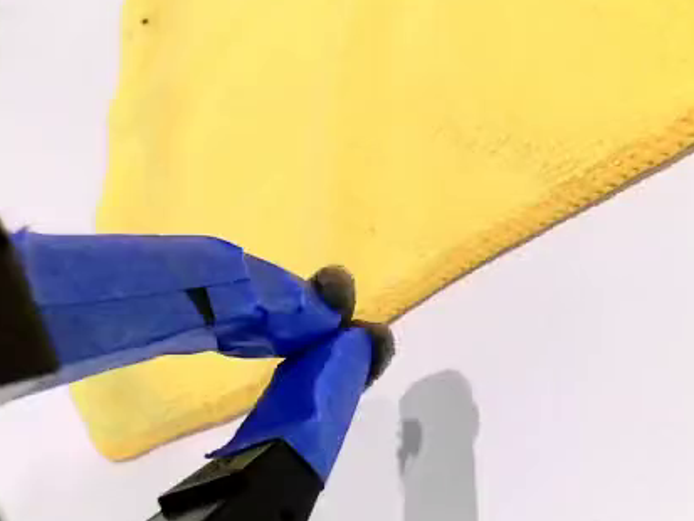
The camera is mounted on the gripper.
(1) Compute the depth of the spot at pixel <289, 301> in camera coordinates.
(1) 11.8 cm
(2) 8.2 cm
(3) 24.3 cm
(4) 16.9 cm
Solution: (1)
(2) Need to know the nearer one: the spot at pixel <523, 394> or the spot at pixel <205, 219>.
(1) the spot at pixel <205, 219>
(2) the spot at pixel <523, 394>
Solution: (2)
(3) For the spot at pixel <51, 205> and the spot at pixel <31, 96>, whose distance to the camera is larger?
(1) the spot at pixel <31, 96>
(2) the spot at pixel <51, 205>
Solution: (1)
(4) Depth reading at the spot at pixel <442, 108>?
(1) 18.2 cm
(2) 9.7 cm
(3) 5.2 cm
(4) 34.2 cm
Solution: (1)
